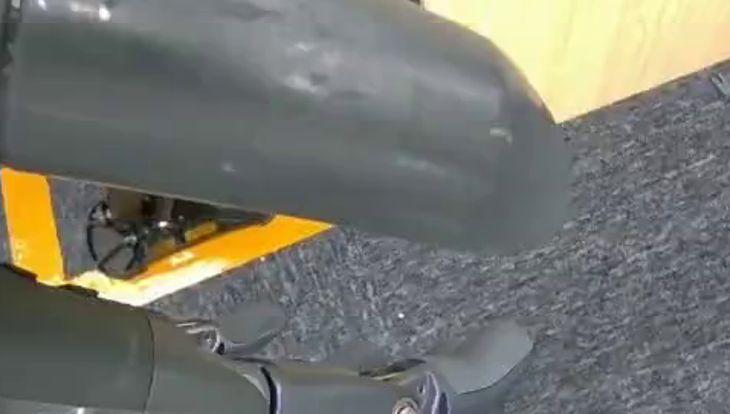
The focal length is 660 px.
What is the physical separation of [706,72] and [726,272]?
0.22 meters

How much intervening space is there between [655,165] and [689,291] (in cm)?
13.2

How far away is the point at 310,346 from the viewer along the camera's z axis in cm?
71.1

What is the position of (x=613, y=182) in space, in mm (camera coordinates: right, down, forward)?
(261, -26, 697)

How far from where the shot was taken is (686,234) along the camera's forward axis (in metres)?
0.67

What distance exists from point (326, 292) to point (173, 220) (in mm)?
183

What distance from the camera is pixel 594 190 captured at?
698mm

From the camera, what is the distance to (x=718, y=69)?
27.96 inches

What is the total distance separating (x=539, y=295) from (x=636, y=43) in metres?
0.26

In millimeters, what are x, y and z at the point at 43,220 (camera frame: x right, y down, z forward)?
(-402, 17, 821)

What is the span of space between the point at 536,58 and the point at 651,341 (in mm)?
301

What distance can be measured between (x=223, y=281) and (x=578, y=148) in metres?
0.42

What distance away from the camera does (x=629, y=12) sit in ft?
1.79

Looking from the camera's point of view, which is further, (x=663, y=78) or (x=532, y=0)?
(x=663, y=78)

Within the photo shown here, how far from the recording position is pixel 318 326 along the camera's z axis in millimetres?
714

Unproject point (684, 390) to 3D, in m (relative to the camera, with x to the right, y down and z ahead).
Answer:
(0.302, 0.173, 0.633)

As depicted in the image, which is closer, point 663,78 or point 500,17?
point 500,17

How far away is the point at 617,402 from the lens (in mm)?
641

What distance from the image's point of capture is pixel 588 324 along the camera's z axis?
2.179 feet

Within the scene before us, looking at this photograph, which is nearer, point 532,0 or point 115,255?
point 532,0

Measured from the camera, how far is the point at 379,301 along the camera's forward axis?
70.8 cm
